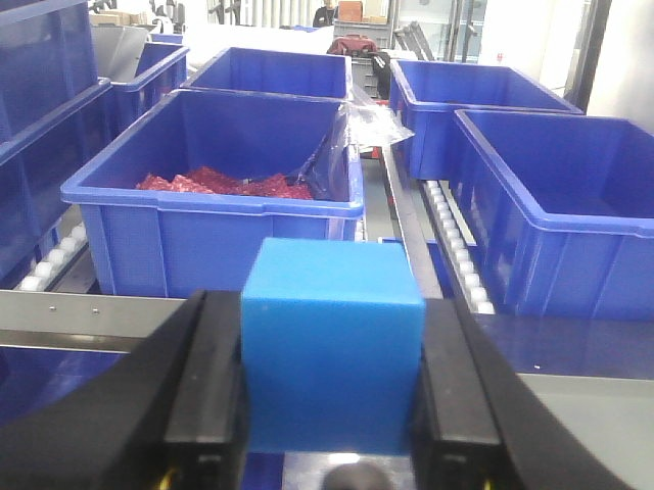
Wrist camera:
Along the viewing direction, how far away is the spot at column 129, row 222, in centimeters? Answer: Approximately 59.7 cm
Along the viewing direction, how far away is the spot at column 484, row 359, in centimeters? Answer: Approximately 9.3 cm
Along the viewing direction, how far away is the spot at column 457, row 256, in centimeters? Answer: Approximately 81.8 cm
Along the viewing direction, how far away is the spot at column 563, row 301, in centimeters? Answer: Approximately 64.7 cm
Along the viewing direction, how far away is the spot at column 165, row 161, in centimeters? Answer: Approximately 87.8 cm
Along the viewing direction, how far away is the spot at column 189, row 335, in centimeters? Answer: Approximately 9.6 cm
